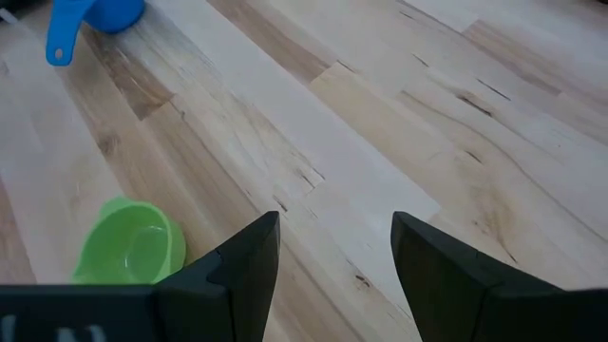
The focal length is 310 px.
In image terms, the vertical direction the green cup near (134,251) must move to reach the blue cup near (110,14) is up.
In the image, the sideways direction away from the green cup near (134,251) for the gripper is right.
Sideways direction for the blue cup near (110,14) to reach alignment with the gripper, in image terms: right.
